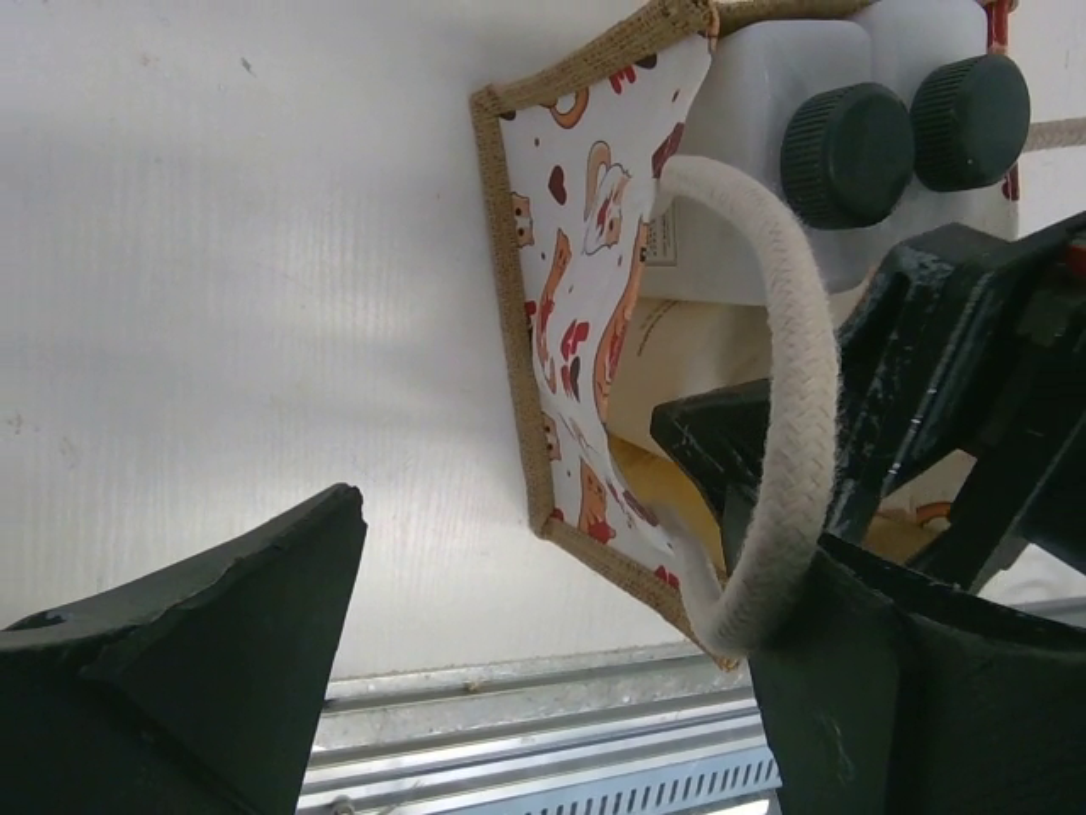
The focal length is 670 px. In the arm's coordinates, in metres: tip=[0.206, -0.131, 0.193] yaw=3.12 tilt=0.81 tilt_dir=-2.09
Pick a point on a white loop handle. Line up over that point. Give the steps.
White loop handle: at (733, 618)
Spot straight below the gripper: (374, 387)
Error right in the image ≈ 0.013 m
Error up in the image ≈ -0.011 m
Image right, in the arm's axes = (cos(yaw), sin(yaw)) = (cos(3.12), sin(3.12)) = (-1.000, 0.022)
Image up, in the arm's axes = (-sin(yaw), cos(yaw)) = (-0.022, -1.000)
Move = error right · image right + error up · image up = 0.013 · (-1.000, 0.022) + (-0.011) · (-0.022, -1.000) = (-0.013, 0.011) m
Target = tip + move = (0.206, -0.131) + (-0.013, 0.011) = (0.193, -0.120) m
Distance to move = √((-0.013)² + 0.011²) = 0.017 m
Already lined up (within 0.02 m)? 0.017 < 0.02, so yes
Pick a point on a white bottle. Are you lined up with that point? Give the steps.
White bottle: at (783, 72)
Spot straight below the gripper: (374, 387)
Error right in the image ≈ 0.078 m
Error up in the image ≈ 0.103 m
Image right, in the arm's axes = (cos(yaw), sin(yaw)) = (cos(3.12), sin(3.12)) = (-1.000, 0.022)
Image up, in the arm's axes = (-sin(yaw), cos(yaw)) = (-0.022, -1.000)
Move = error right · image right + error up · image up = 0.078 · (-1.000, 0.022) + 0.103 · (-0.022, -1.000) = (-0.080, -0.101) m
Target = tip + move = (0.206, -0.131) + (-0.080, -0.101) = (0.126, -0.232) m
Distance to move = √((-0.080)² + (-0.101)²) = 0.129 m
Lined up (within 0.02 m)? 0.129 ≥ 0.02, so no
